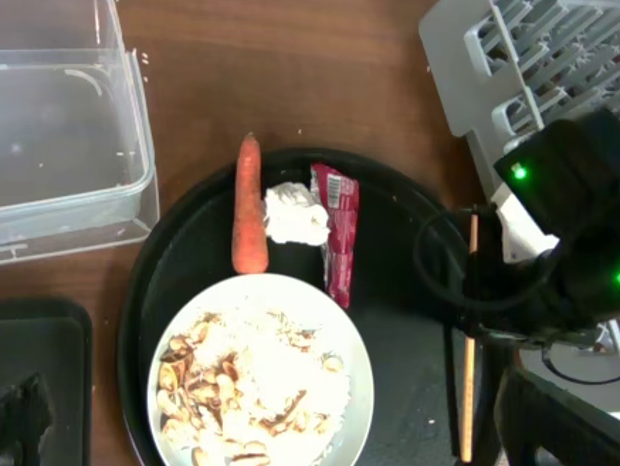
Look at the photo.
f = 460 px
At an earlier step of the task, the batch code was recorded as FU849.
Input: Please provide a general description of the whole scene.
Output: A robotic device with green indicator lights is positioned over a round black tray on a wooden surface. The tray holds a carrot, a crumpled white item, a red packet and a white bowl with brown and pale contents. A clear plastic container, a dark tray and a grey slotted rack are visible around it.
Input: Distance from the surface at (190, 218) to the surface at (495, 391)?
Output: Around 0.337 m.
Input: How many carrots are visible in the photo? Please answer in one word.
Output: One
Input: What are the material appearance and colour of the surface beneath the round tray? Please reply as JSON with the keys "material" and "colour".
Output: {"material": "wood", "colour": "brown"}
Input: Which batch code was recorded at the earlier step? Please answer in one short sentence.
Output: The recorded batch code was FU849.
Input: Report the depth value at the red wrapper at pixel (335, 235).
Output: Its depth is about 0.438 m.
Input: What's the length of the vector from the red wrapper at pixel (335, 235) to the surface at (101, 179)?
Output: Just about 0.216 m.
